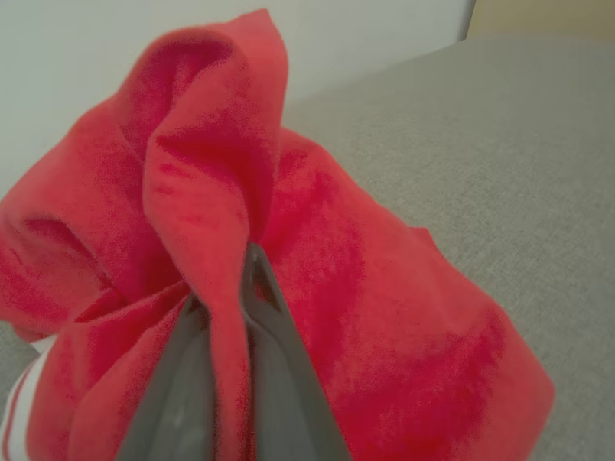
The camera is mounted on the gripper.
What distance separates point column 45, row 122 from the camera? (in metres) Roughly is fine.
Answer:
0.34 metres
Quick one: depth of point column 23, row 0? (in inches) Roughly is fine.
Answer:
11 inches
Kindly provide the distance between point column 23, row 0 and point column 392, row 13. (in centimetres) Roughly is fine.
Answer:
55 centimetres
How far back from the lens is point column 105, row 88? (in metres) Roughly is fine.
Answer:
0.37 metres
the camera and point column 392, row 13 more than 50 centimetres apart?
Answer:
Yes
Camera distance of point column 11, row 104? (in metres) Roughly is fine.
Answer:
0.31 metres
